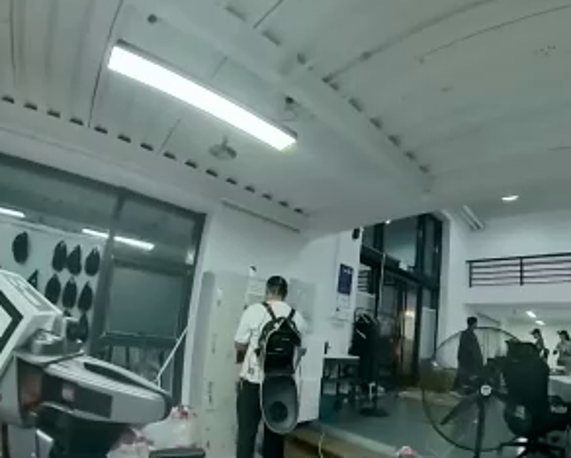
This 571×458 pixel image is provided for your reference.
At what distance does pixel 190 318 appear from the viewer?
3.097 metres

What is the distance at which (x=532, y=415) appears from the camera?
4.472 ft

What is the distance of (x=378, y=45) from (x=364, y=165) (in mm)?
1164

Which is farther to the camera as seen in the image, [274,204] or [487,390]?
[274,204]

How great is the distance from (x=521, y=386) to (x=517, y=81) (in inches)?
83.66

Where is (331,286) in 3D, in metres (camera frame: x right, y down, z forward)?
(0.608, 0.778, 4.014)

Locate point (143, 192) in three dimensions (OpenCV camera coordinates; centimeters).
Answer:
(-147.2, -40.8, 324.0)

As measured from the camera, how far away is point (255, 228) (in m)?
3.556

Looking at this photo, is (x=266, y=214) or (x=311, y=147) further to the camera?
(x=266, y=214)

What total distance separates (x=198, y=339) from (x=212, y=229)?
3.685ft

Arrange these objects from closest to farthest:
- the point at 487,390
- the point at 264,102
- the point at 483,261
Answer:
the point at 487,390
the point at 264,102
the point at 483,261

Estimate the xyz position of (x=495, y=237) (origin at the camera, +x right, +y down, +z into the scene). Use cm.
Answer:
(473.3, -2.9, 572.2)

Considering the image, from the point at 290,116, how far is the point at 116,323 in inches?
96.71

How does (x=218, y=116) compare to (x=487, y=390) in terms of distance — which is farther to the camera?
(x=218, y=116)

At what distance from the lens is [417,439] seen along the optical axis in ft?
7.093

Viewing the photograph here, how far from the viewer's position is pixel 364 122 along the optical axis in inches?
83.91

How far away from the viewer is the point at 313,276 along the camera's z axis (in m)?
3.867

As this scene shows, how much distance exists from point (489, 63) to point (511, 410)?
2511mm

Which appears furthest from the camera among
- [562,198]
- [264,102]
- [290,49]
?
[562,198]

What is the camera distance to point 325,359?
341.9 centimetres

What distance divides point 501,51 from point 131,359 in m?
3.810

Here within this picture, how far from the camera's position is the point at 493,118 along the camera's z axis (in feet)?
5.661

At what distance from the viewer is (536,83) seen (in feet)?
4.402
